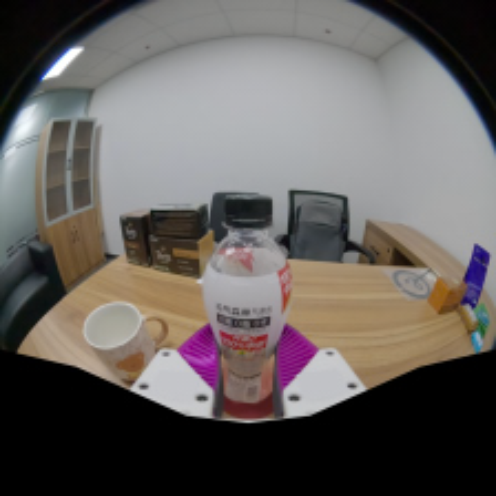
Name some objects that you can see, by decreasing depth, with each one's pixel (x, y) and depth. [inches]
1. black office chair: [218, 218]; 55.5 in
2. black office chair: [317, 222]; 43.2 in
3. wooden cabinet: [388, 251]; 34.5 in
4. brown cardboard box: [136, 226]; 17.8 in
5. brown cardboard box: [189, 257]; 17.4 in
6. brown cardboard box: [167, 220]; 16.7 in
7. white mug: [116, 333]; 8.4 in

